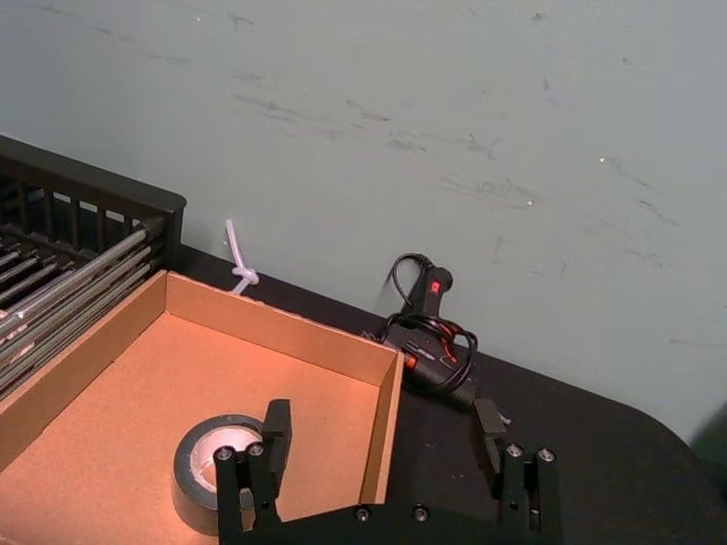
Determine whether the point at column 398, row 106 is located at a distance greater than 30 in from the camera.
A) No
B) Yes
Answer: A) No
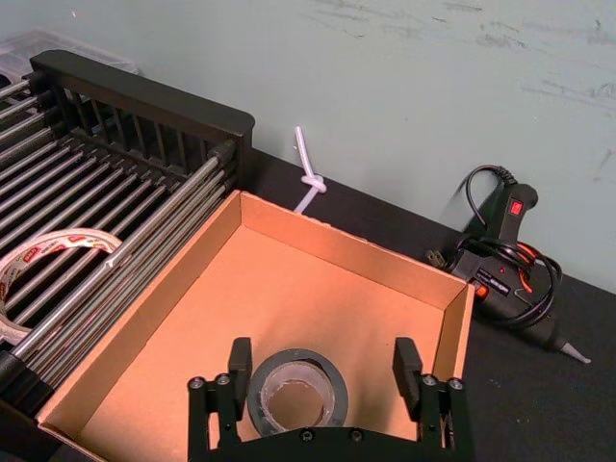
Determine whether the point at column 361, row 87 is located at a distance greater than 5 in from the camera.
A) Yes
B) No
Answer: A) Yes
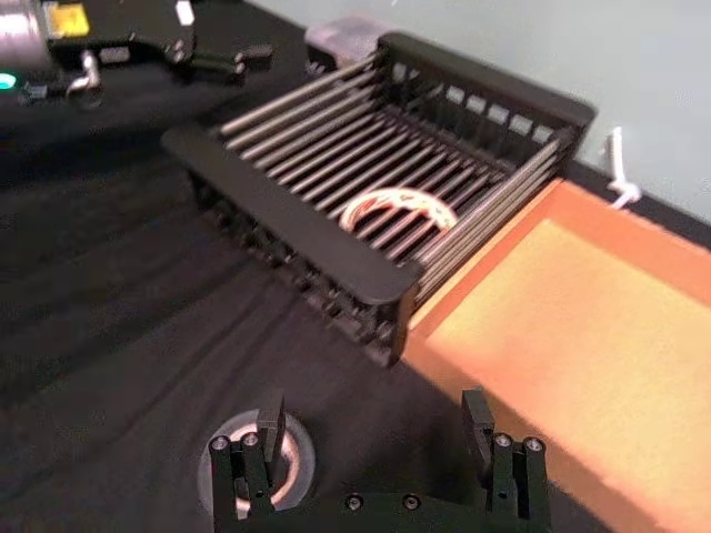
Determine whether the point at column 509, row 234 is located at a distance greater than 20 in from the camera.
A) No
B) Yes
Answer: A) No
